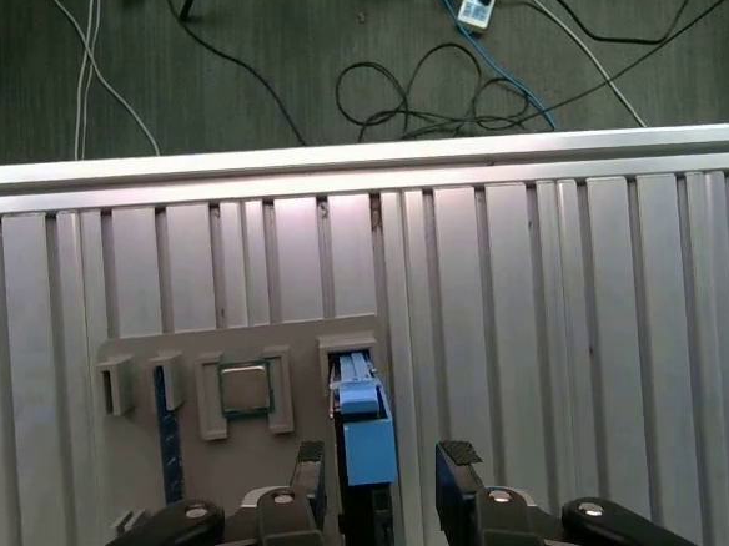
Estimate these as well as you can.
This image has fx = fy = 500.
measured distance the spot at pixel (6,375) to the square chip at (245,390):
18cm.
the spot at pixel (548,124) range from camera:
125cm.
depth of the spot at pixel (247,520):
11cm.
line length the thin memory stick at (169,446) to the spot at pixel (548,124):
120cm.
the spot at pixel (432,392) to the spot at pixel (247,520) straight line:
28cm.
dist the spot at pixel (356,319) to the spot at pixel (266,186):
12cm.
